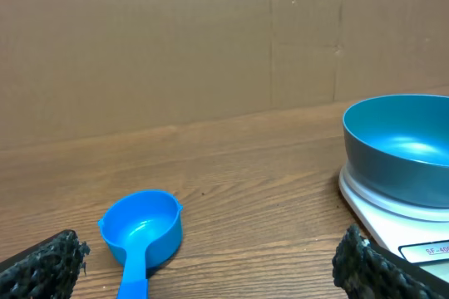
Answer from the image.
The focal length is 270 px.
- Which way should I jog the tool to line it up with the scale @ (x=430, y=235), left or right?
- right
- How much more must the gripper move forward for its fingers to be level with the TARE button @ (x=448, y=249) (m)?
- approx. 0.109 m
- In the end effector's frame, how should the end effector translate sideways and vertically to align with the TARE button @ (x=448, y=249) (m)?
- right by 0.215 m, down by 0.117 m
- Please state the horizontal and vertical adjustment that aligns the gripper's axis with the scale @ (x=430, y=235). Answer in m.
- right by 0.209 m, down by 0.116 m
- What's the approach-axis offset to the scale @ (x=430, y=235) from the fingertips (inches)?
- approx. 4.9 in
